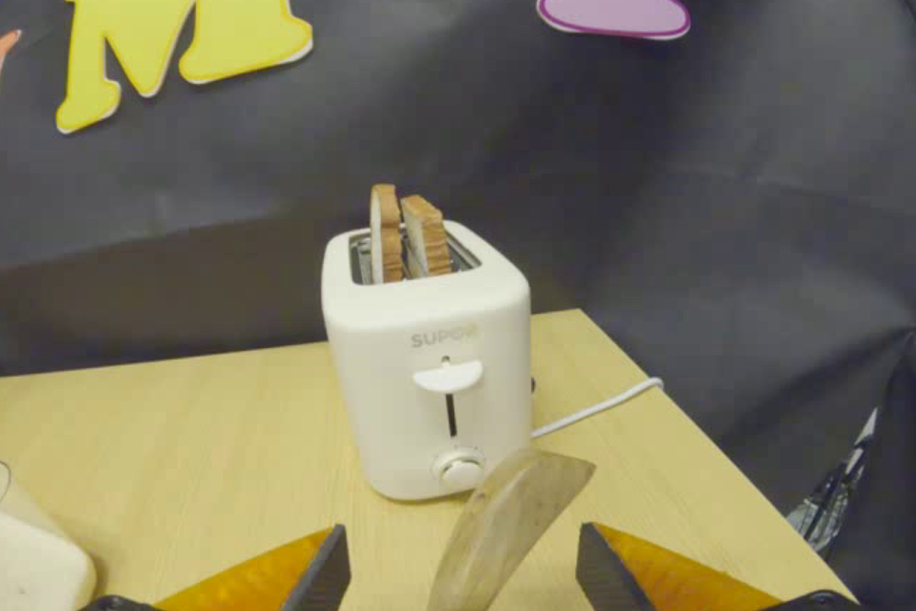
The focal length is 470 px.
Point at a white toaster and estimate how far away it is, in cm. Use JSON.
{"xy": [426, 333], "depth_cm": 24.5}
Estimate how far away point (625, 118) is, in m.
0.372
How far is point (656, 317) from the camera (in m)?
0.498
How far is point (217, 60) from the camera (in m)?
0.324
